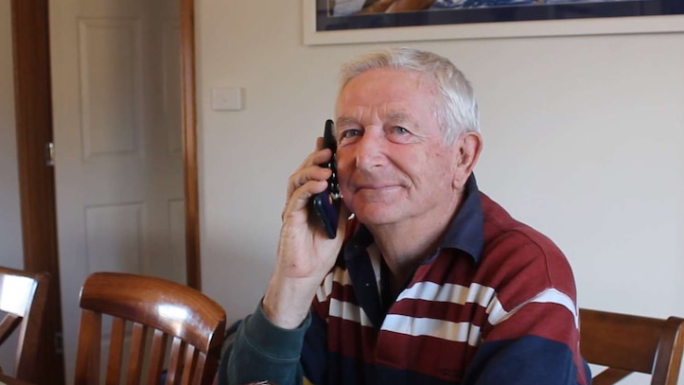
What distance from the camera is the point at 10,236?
3.24 metres

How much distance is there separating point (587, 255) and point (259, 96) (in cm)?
116

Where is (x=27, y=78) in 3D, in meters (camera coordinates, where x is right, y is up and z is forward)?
(-1.28, 0.47, 3.22)

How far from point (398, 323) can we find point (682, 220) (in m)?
1.14

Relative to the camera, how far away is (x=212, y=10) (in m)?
2.71

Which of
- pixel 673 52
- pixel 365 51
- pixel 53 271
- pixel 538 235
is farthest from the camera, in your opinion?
pixel 53 271

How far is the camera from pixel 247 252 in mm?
2710

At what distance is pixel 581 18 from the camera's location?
2.06 metres

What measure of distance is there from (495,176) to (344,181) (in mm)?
1099

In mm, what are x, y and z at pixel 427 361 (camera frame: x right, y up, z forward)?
(121, -241, 1135)

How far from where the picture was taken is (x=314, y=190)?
4.00 ft

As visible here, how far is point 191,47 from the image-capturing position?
2.78 m

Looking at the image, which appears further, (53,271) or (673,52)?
(53,271)

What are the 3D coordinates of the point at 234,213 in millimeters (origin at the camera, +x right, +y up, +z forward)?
(-369, -71, 2721)

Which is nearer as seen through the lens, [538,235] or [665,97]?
[538,235]

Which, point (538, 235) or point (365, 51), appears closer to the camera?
point (538, 235)

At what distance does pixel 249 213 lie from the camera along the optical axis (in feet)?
8.82

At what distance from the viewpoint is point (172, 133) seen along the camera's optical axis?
3.40 meters

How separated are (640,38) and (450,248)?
45.7 inches

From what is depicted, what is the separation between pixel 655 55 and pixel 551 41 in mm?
263

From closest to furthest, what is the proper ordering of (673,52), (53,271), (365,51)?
(673,52) < (365,51) < (53,271)

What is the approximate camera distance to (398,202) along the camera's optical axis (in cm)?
117

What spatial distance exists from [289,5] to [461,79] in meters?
1.48
